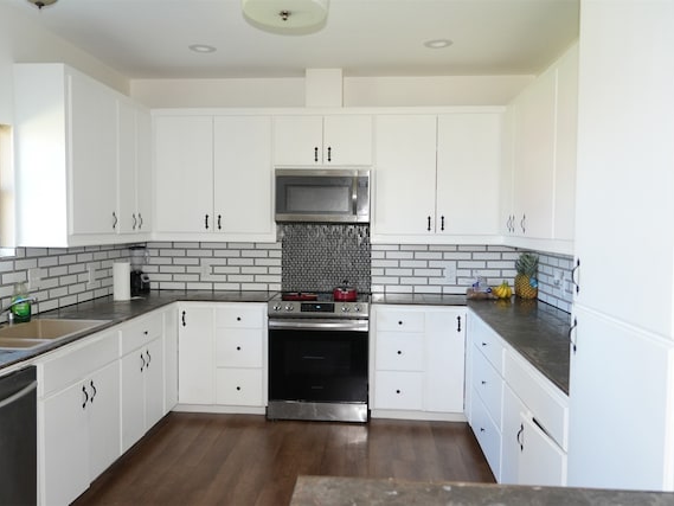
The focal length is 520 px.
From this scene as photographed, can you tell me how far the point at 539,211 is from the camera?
3015 millimetres

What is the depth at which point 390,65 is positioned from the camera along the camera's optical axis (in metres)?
3.90

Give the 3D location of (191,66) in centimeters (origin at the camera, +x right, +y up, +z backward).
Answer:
(-111, 141, -395)

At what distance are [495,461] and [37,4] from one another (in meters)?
3.20

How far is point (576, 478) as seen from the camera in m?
1.75

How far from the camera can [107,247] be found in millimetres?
3979

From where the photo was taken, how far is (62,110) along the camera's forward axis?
2.86 metres

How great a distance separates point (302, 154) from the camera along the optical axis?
13.1ft

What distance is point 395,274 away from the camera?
14.2 ft

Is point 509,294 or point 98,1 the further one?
point 509,294

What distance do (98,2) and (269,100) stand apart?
166cm

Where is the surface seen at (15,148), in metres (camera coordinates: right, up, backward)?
(-1.79, 0.58, -2.86)

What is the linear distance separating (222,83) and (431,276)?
2.34 metres

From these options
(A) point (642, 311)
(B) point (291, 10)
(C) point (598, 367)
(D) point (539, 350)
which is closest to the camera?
(A) point (642, 311)

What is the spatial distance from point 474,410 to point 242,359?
169 centimetres

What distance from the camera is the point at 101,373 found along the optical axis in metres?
2.80

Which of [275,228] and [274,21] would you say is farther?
[275,228]

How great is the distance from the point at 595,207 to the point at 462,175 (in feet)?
7.90

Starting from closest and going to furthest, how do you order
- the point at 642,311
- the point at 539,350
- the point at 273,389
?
1. the point at 642,311
2. the point at 539,350
3. the point at 273,389

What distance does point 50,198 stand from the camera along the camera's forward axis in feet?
9.45

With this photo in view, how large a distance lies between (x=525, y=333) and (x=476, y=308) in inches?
33.4

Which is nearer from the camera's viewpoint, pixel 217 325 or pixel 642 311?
pixel 642 311

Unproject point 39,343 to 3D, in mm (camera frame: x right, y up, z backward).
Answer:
(-1510, -457, -2617)
